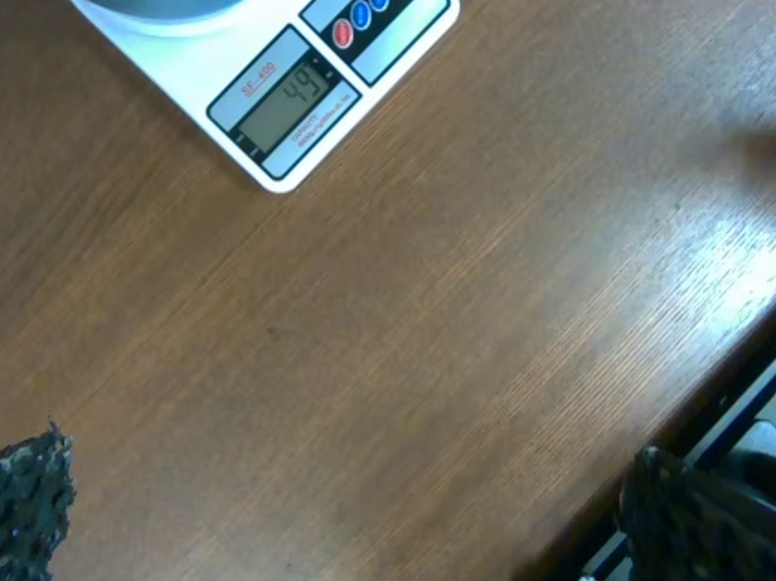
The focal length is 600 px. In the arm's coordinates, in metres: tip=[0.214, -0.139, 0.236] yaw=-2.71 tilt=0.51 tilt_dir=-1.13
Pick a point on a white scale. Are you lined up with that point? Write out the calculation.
White scale: pixel (276, 79)
Spot straight below the gripper: (356, 347)
Offset right in the image ≈ -0.045 m
Offset up in the image ≈ 0.146 m
Image right, in the arm's axes = (cos(yaw), sin(yaw)) = (cos(-2.71), sin(-2.71)) = (-0.908, -0.418)
Image up, in the arm's axes = (-sin(yaw), cos(yaw)) = (0.418, -0.908)
Move = offset right × image right + offset up × image up = -0.045 × (-0.908, -0.418) + 0.146 × (0.418, -0.908) = (0.102, -0.114) m
New position = tip + move = (0.214, -0.139) + (0.102, -0.114) = (0.316, -0.253) m
Distance to move = √(0.102² + (-0.114)²) = 0.153 m
Lined up (within 0.02 m)? 0.153 ≥ 0.02, so no
